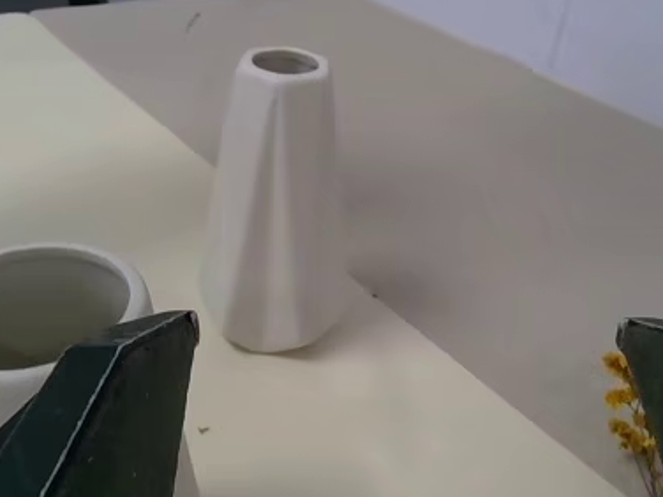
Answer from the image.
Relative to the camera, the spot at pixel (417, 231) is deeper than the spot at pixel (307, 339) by 10.7 centimetres.
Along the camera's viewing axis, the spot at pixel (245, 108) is 30.4 centimetres out.
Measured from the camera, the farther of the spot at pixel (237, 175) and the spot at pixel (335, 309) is the spot at pixel (335, 309).
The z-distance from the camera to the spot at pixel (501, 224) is 48.6 centimetres.
